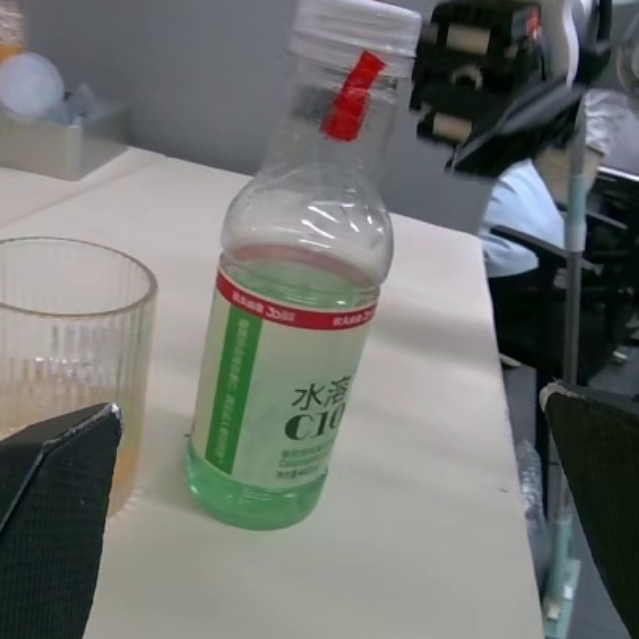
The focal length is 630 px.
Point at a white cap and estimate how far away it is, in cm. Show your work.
Location: (336, 26)
Edges: (296, 20), (415, 46)
Apparent span = sqrt((415 - 296)**2 + (46 - 20)**2) = 122 px
Actual span ~ 3.8 cm
Depth = focal length * actual span / apparent span = 630 * 3.8 / 122 = 19.6 cm
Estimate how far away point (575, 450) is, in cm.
9.0
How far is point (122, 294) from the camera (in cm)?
24.5
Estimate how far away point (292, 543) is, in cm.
25.4
